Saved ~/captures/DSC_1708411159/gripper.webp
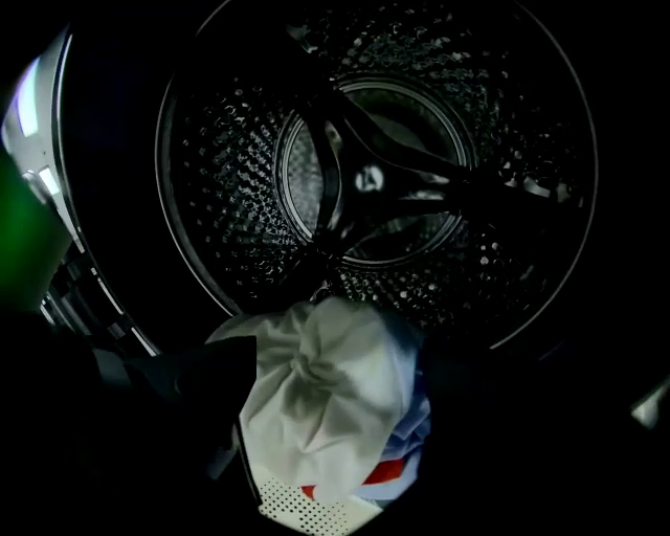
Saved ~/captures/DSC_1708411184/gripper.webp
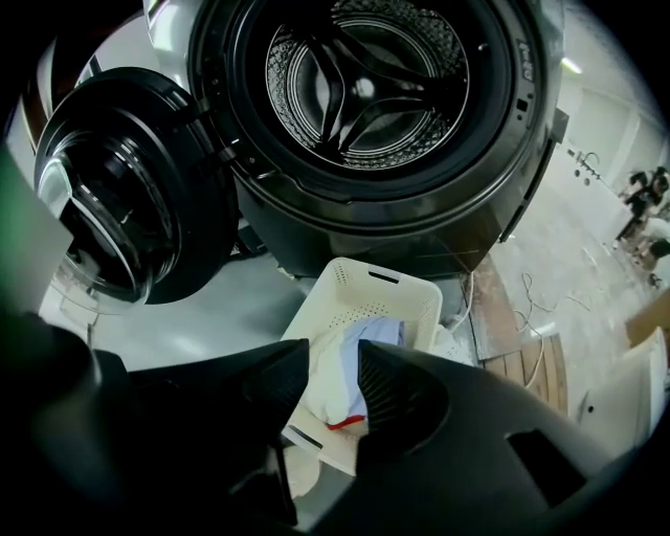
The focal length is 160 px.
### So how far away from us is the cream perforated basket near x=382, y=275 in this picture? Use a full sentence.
Relative to the camera, the cream perforated basket near x=382, y=275 sits at a depth of 34.0 centimetres.

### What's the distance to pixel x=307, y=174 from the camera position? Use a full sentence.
Pixel x=307, y=174 sits 23.6 centimetres from the camera.

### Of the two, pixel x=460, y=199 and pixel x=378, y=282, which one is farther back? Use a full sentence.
Checking pixel x=460, y=199 against pixel x=378, y=282, the farther from the camera turns out to be pixel x=378, y=282.

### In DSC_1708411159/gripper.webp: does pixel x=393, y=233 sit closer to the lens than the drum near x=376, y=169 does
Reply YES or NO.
NO

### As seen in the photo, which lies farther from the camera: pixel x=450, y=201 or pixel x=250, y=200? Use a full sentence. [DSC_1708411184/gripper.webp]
Between pixel x=450, y=201 and pixel x=250, y=200, the one lying at greater depth is pixel x=250, y=200.

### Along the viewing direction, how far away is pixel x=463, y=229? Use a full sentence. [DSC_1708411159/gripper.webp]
From the look of it, pixel x=463, y=229 is 31.6 centimetres from the camera.

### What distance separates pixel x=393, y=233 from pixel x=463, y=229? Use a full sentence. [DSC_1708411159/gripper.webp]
The distance separating pixel x=393, y=233 and pixel x=463, y=229 is roughly 18.1 centimetres.

